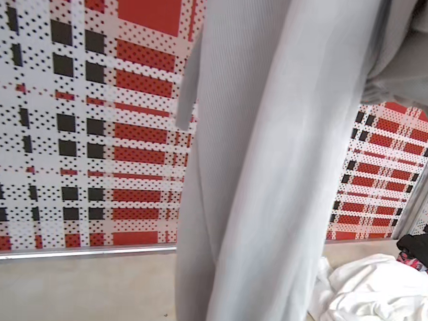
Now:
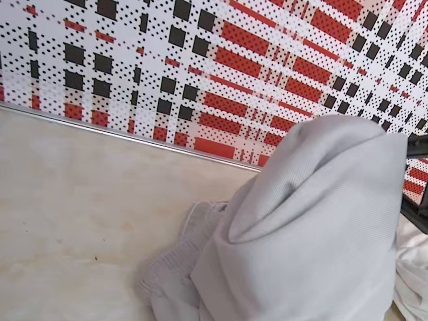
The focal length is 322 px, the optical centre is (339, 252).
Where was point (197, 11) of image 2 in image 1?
[82, 121]
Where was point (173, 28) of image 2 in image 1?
[61, 142]
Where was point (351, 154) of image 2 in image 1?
moved
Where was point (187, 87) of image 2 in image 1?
[92, 190]
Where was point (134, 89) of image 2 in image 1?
[33, 206]
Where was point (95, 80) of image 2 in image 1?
out of view
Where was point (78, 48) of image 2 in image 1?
out of view
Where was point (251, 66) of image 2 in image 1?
[154, 155]
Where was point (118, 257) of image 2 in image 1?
out of view
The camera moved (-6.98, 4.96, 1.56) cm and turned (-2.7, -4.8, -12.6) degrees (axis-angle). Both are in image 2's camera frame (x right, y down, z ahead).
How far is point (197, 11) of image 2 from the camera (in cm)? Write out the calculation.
Match in image 1: (82, 121)
Lens distortion: small, but non-square pixels can throw off triangulation
Depth ≈ 43.3 cm
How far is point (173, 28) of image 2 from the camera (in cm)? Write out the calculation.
Match in image 1: (61, 142)
Lens distortion: small, but non-square pixels can throw off triangulation
Depth ≈ 43.8 cm
